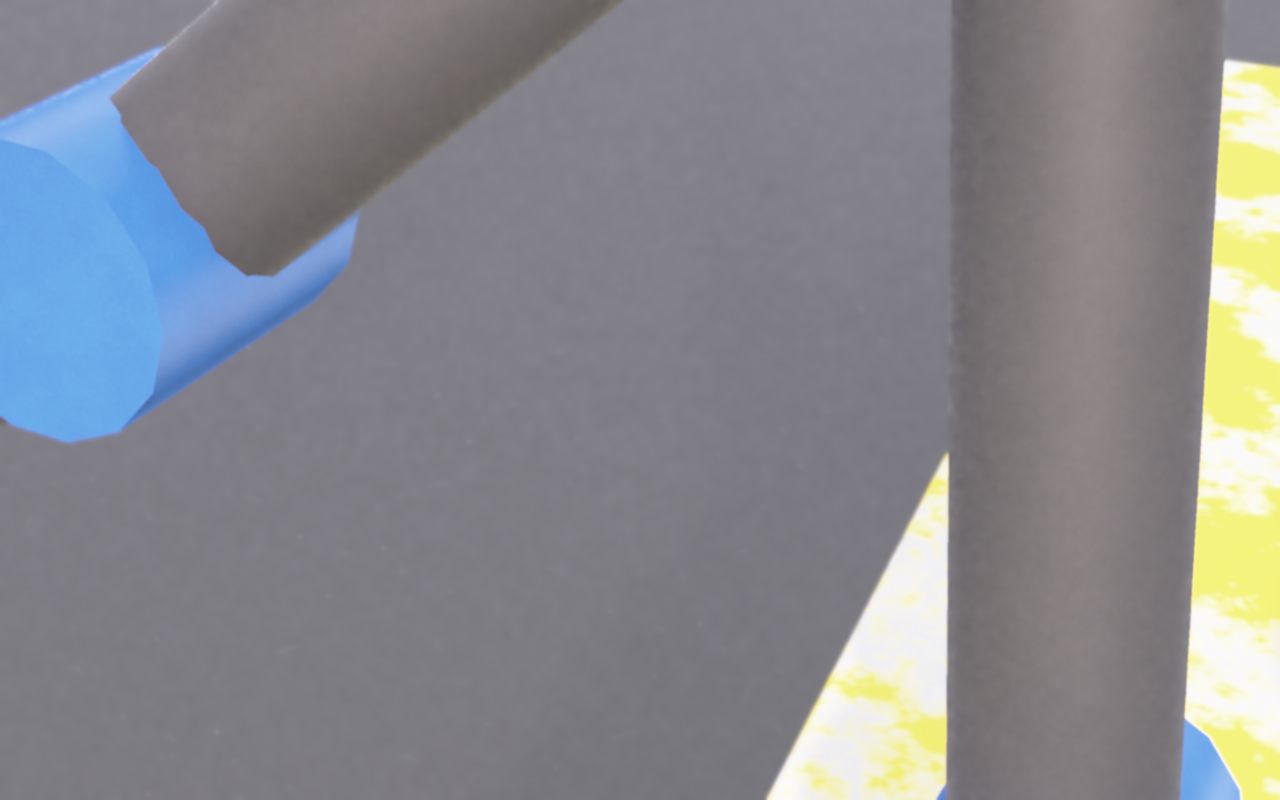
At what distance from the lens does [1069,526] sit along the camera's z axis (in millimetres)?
498

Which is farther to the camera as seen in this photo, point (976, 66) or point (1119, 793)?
point (1119, 793)

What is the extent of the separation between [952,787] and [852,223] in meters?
2.815

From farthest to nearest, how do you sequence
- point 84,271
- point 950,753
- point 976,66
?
point 950,753, point 84,271, point 976,66

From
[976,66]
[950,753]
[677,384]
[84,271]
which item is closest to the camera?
[976,66]

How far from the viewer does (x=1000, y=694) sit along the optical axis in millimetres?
524

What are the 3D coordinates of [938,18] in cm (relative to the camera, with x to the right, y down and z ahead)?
(53.7, -68.7, 416.9)

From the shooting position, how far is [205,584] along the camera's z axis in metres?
2.428

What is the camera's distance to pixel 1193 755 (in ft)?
1.882

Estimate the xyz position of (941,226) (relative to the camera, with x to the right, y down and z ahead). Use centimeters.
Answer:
(43.5, -25.0, 334.1)

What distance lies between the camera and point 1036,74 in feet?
1.503

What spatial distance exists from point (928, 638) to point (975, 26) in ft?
1.367

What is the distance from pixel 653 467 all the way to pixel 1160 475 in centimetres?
219.3

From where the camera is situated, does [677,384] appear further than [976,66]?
Yes

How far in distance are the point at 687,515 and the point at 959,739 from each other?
6.734 ft

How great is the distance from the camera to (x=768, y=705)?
2.280 m

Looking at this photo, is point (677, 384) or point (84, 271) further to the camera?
point (677, 384)

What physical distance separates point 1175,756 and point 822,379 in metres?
2.368

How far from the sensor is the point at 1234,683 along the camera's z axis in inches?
32.67

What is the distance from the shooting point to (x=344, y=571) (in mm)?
2462

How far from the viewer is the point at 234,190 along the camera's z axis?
508 mm

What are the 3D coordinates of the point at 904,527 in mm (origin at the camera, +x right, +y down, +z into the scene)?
(296, 143, 2592)

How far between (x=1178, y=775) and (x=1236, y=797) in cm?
4.6
